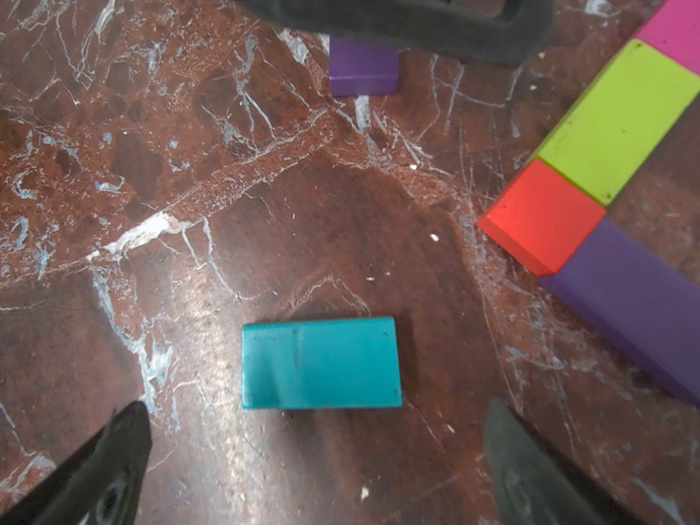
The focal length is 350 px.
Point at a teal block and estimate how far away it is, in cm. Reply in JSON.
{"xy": [310, 365], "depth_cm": 13.2}
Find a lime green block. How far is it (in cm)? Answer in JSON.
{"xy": [626, 111], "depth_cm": 13.2}
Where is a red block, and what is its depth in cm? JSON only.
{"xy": [544, 217], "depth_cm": 12.9}
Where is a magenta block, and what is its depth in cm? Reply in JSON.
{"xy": [695, 30], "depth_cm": 13.4}
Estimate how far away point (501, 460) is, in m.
0.086
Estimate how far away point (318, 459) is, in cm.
13.9
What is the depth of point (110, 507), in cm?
8.1
